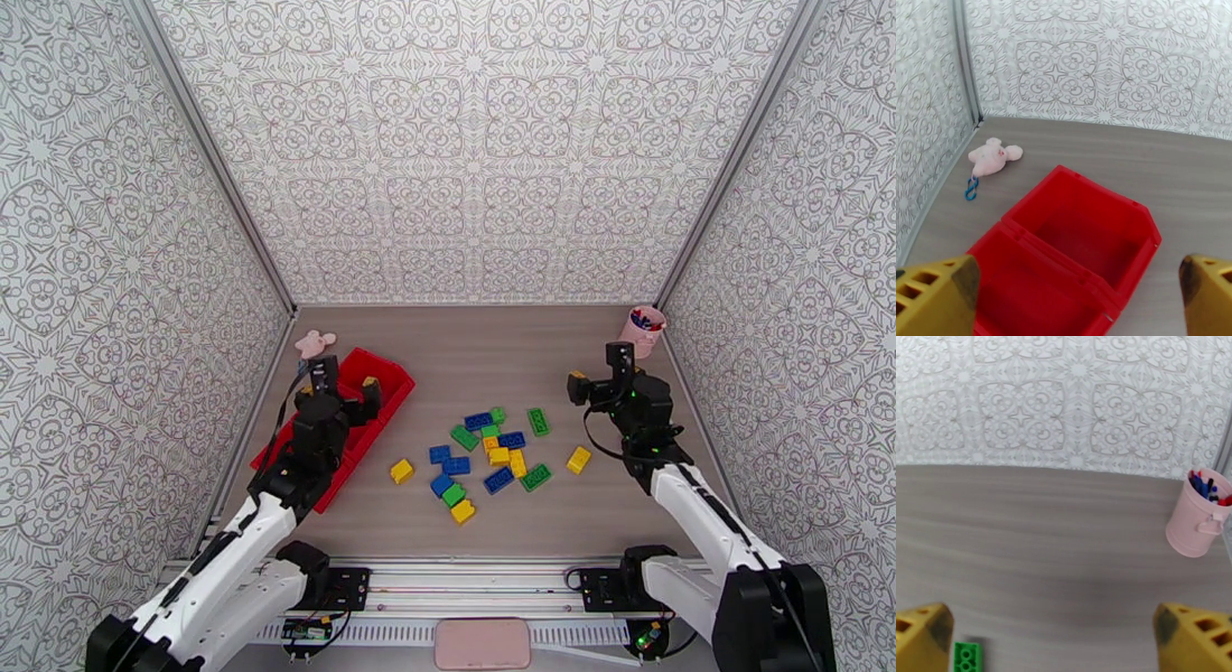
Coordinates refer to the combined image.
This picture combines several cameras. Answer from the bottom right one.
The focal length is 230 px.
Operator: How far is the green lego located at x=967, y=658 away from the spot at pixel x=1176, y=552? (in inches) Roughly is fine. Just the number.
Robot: 13
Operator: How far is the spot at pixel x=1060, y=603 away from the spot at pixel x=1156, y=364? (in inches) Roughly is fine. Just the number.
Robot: 17
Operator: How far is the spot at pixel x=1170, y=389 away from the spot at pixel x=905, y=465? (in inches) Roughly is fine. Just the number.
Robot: 28
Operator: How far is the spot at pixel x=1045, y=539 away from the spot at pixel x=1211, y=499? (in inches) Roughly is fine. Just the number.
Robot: 10
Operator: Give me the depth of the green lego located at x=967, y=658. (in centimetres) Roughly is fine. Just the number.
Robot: 20
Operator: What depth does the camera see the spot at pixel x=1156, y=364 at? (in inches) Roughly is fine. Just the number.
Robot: 14
